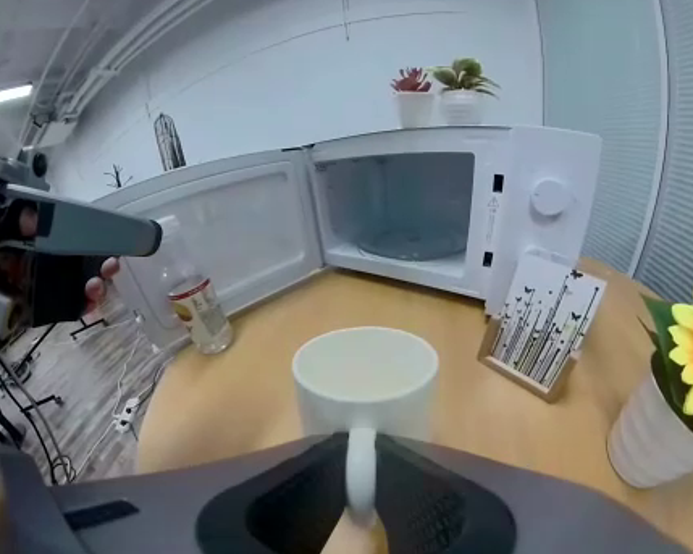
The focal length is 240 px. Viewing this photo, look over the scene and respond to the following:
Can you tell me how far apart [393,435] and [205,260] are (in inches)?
14.72

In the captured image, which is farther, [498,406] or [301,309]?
[301,309]

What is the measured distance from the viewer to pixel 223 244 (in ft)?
1.243

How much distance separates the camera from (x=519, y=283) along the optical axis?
22.1 centimetres

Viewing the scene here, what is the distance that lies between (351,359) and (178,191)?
341 millimetres

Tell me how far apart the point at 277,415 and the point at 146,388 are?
0.247 meters

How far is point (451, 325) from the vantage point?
0.324 m

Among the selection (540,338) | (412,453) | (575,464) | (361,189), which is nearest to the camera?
(412,453)

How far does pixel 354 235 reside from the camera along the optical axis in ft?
1.885

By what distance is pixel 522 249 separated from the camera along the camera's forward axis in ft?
0.810

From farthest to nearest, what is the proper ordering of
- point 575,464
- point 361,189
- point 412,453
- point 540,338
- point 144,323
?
1. point 361,189
2. point 144,323
3. point 540,338
4. point 575,464
5. point 412,453

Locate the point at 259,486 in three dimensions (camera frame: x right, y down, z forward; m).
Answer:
(-0.027, 0.060, 0.054)

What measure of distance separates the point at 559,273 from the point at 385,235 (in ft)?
1.310

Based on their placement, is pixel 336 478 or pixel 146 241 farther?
pixel 146 241

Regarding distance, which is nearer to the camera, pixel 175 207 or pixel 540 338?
pixel 540 338

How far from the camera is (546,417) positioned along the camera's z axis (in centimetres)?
17.2

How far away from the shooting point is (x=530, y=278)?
0.693 feet

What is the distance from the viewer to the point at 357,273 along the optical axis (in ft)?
1.671

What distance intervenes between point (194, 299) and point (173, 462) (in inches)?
7.83

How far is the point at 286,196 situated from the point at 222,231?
0.128 meters

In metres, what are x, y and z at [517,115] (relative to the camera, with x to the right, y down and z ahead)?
(1.162, -1.191, 1.364)

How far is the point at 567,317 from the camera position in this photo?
7.10 inches

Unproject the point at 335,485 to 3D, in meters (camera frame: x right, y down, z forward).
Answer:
(-0.006, 0.087, 0.080)
